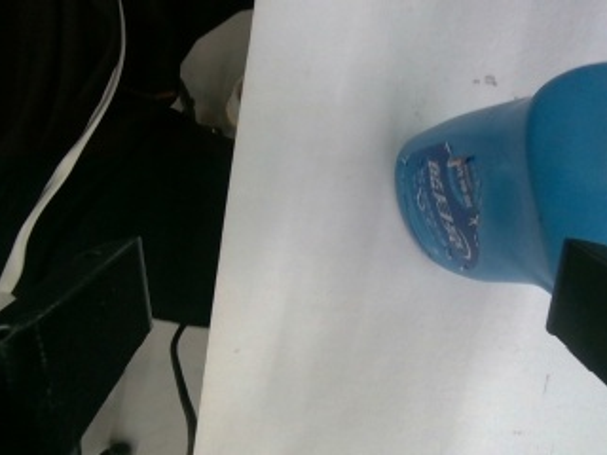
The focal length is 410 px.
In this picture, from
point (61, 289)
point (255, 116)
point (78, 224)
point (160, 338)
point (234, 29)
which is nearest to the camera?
point (61, 289)

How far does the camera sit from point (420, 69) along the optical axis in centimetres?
27.2

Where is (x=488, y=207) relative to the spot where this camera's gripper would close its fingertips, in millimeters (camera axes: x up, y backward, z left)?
(14, -41, -59)

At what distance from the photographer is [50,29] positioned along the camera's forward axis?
287mm

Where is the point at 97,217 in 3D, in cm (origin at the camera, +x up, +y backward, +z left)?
(0.9, -36.1, 18.0)

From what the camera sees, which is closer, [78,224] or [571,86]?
[571,86]

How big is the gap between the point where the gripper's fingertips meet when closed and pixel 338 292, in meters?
0.17

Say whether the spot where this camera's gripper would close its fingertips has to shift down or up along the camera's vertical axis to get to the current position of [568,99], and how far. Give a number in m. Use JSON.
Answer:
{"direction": "up", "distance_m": 0.043}

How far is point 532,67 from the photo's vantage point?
0.27m

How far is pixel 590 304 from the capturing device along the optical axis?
82 millimetres

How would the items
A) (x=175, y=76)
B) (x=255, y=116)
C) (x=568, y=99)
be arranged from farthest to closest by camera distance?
(x=175, y=76) > (x=255, y=116) > (x=568, y=99)

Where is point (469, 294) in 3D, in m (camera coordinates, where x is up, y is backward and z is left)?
(-0.046, -0.280, -0.114)

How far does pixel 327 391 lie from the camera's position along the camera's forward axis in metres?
0.28

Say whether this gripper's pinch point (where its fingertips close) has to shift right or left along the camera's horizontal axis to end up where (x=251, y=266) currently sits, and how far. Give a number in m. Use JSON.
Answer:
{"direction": "left", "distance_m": 0.045}

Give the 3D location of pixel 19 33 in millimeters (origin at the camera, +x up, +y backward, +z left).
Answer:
(127, -270, 186)

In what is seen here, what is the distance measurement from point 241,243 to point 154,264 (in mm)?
146

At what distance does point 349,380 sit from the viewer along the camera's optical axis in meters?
0.28

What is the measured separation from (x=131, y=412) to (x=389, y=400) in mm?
824

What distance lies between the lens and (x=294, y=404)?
0.28 metres

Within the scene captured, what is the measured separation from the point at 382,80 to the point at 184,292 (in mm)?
259

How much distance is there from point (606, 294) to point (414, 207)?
164mm

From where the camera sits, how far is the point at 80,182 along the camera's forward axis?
349mm

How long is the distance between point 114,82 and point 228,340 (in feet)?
0.76

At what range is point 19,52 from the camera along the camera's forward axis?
272mm

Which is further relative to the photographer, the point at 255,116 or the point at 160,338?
the point at 160,338

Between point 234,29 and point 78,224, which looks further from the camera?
point 234,29

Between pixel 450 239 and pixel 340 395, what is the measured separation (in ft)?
0.46
